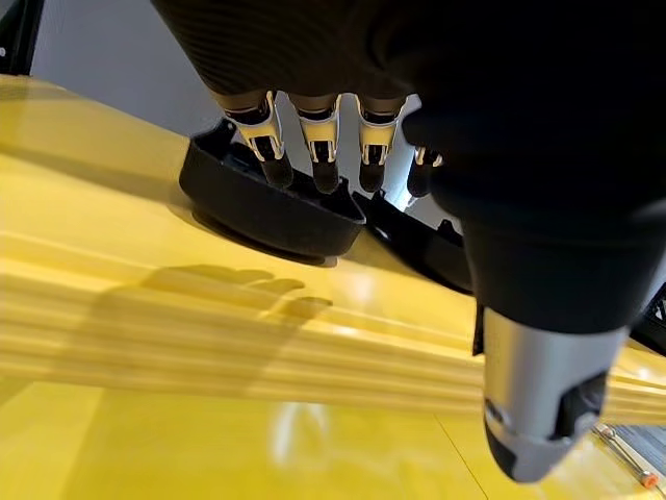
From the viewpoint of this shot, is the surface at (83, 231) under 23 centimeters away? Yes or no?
Yes.

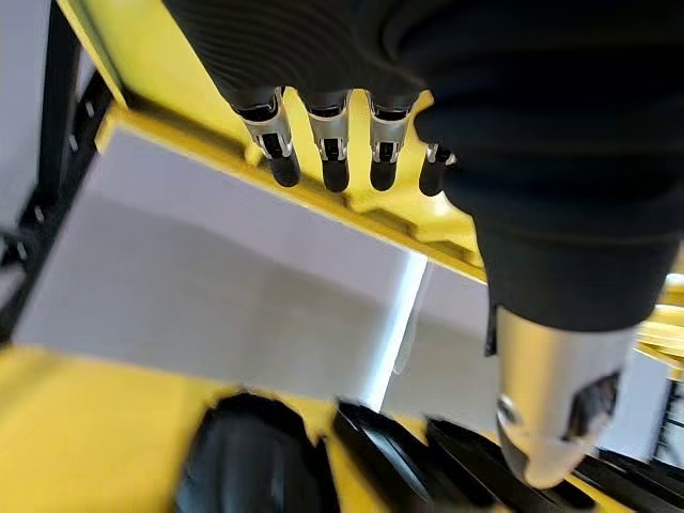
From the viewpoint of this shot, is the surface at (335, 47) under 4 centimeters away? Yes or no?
No.

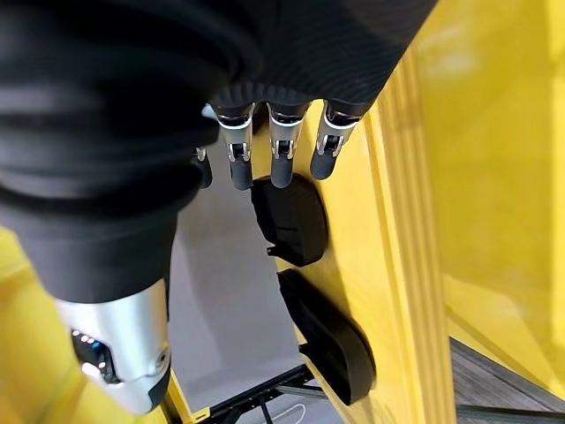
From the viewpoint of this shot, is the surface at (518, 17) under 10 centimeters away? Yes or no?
No.

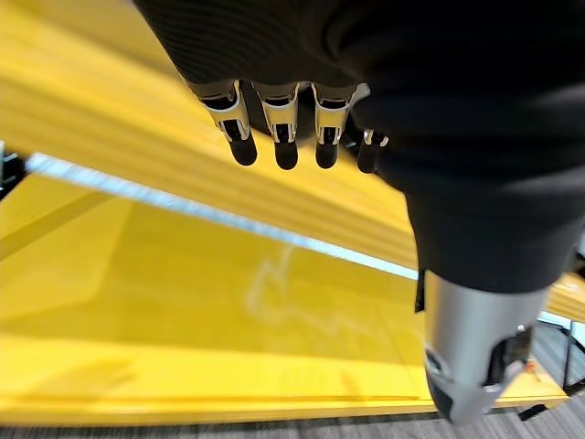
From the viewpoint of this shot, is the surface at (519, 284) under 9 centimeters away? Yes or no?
Yes.

